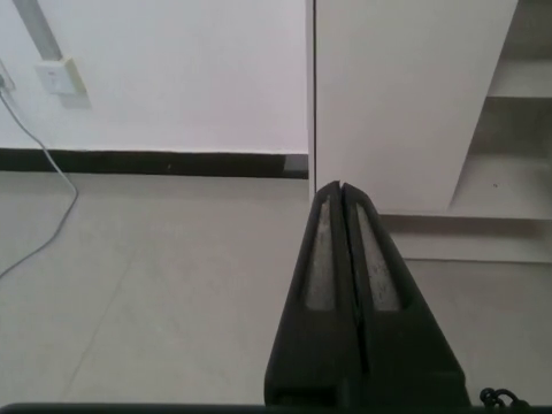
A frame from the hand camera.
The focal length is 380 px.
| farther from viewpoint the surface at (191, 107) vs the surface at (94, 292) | The surface at (191, 107). |
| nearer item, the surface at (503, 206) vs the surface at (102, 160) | The surface at (503, 206). |
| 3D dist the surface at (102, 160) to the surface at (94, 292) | 40.2 centimeters. |
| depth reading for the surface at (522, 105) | 78.6 centimeters. |
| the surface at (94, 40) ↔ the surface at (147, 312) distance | 59.6 centimeters. |
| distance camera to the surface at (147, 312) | 76.7 centimeters. |
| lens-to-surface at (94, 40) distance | 86.1 centimeters. |
